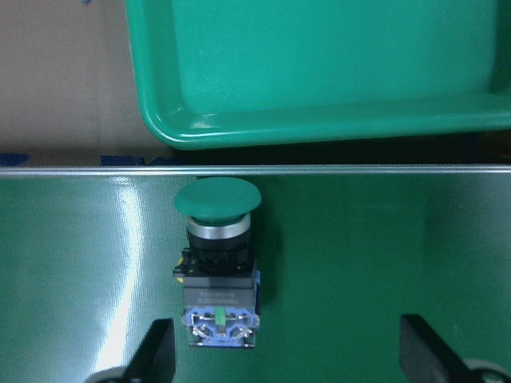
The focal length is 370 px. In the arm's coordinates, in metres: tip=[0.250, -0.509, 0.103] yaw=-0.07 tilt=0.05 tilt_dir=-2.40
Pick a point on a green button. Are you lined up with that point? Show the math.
Green button: pixel (217, 264)
Where the gripper would land: (281, 289)
Gap right in the image: about -0.030 m
Gap up in the image: about 0.024 m
Image right, in the arm's axes = (cos(yaw), sin(yaw)) = (cos(-0.07), sin(-0.07)) = (0.998, -0.070)
Image up, in the arm's axes = (-sin(yaw), cos(yaw)) = (0.070, 0.998)
Move = gap right * image right + gap up * image up = -0.030 * (0.998, -0.070) + 0.024 * (0.070, 0.998) = (-0.028, 0.026) m
Goal = tip + move = (0.250, -0.509) + (-0.028, 0.026) = (0.222, -0.483) m
Distance to move = sqrt((-0.028)^2 + 0.026^2) = 0.038 m
Lined up (within 0.02 m)? 0.038 >= 0.02, so no
